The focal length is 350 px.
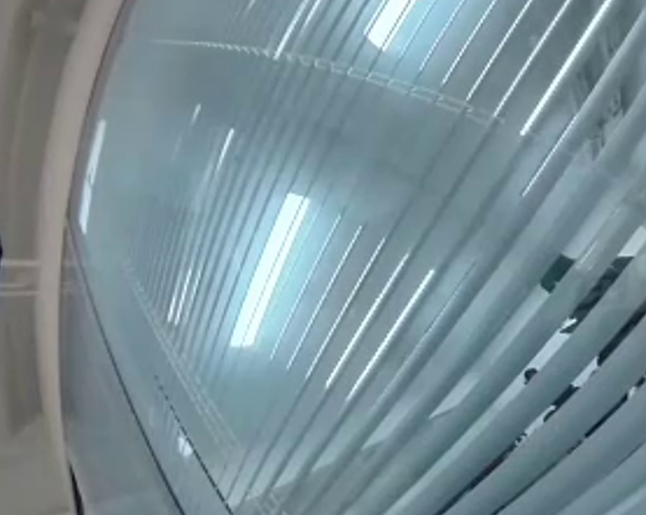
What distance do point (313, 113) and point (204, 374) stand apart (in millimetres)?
271

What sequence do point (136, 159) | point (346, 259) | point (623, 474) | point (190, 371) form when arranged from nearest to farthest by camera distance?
point (623, 474)
point (346, 259)
point (190, 371)
point (136, 159)

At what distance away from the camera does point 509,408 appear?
6.08 inches

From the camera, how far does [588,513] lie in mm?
115

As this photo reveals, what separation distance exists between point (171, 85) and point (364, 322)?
443 mm

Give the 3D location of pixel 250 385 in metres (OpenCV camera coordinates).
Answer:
(-0.067, 0.112, 0.300)

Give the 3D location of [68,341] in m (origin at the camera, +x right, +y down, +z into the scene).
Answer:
(-0.748, 0.197, 0.907)

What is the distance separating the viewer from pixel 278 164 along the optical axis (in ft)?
0.993

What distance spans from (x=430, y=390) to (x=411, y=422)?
25mm

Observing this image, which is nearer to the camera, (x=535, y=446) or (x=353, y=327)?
(x=535, y=446)

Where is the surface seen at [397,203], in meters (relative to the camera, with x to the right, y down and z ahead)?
(0.045, -0.034, 0.221)

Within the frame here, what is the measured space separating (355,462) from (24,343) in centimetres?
222.6

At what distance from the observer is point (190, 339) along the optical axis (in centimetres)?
38.0

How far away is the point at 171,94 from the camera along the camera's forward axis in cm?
47.3

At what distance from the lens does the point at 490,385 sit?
16.4cm

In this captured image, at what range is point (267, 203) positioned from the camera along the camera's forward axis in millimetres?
308

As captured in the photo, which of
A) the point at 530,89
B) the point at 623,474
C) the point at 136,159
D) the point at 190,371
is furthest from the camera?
the point at 136,159

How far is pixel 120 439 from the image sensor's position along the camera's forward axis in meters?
0.541

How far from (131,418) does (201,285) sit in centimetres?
30.3

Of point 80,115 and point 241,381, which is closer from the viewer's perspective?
point 241,381

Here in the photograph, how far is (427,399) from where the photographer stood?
187mm

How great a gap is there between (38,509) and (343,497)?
2.431 m

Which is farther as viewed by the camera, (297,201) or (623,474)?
(297,201)
